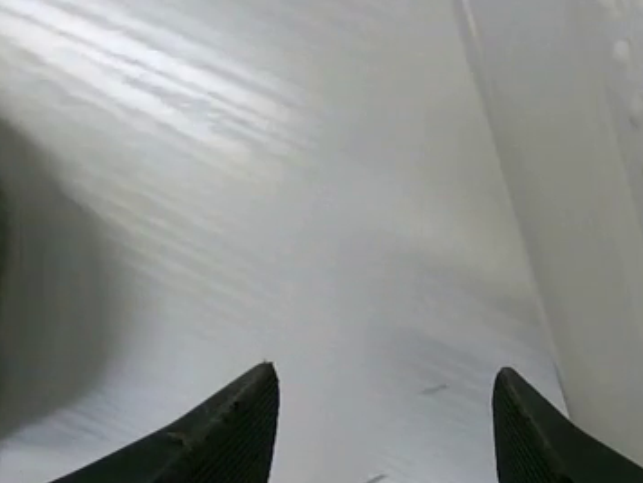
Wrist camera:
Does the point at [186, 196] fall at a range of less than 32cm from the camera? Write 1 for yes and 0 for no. 1
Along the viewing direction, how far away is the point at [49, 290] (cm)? Approx. 21.5cm.
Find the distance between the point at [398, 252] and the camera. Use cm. Approx. 20.5cm.
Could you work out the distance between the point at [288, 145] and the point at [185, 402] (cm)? Approx. 8.3cm.
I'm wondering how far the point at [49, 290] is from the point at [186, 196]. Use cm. Approx. 4.9cm.
